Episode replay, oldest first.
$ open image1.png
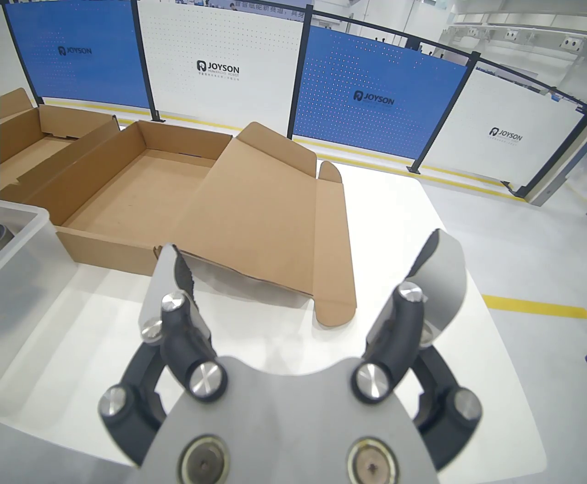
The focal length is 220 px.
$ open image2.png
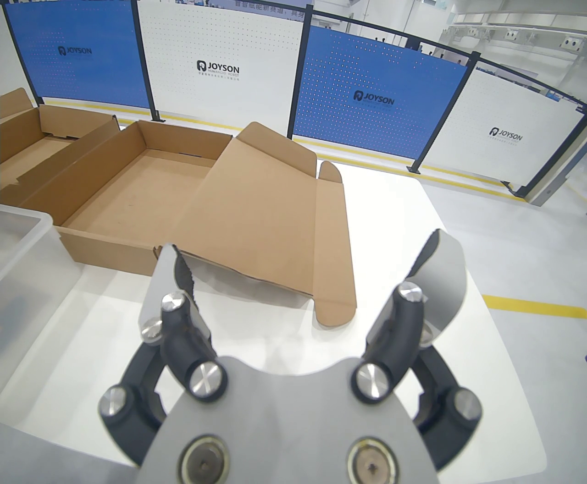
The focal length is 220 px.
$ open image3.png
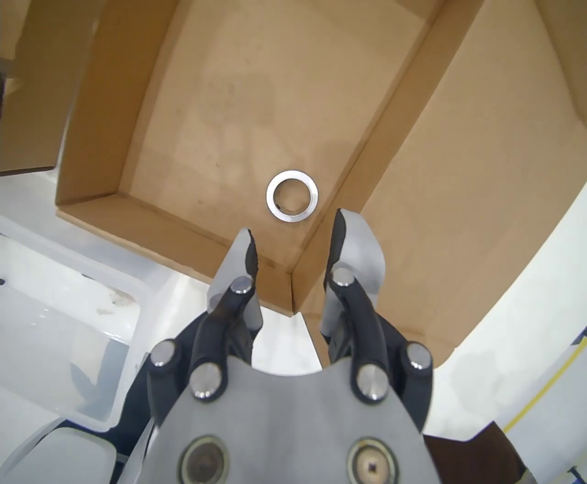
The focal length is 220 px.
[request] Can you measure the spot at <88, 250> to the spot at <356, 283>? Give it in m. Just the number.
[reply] 0.18
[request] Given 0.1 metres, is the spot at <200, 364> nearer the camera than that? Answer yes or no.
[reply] yes
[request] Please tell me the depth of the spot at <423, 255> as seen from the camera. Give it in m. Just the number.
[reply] 0.21
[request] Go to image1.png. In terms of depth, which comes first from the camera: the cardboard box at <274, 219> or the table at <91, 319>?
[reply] table
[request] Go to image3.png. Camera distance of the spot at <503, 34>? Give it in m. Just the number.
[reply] 0.13
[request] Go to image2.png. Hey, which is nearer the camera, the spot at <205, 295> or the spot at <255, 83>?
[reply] spot at <205, 295>
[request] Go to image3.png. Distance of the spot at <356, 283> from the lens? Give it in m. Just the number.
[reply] 0.09
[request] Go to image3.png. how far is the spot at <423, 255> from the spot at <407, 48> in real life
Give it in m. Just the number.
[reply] 0.19
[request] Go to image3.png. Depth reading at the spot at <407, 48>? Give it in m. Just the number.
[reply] 0.18
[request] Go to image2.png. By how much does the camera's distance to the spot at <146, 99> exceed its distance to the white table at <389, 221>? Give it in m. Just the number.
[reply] 1.75
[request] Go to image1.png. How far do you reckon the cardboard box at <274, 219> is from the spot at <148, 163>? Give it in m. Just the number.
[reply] 0.32
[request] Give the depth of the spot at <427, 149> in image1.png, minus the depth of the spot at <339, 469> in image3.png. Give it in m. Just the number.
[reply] 2.25
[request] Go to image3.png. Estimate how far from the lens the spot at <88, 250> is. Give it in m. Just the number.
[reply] 0.14
